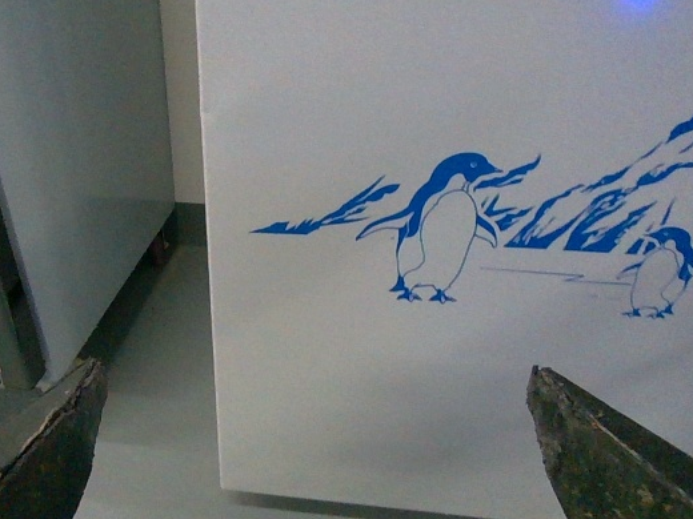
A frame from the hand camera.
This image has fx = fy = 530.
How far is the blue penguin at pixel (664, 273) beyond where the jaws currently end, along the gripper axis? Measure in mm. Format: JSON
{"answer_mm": 234}

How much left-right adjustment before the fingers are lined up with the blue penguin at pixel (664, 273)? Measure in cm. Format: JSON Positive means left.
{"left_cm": -26.3}

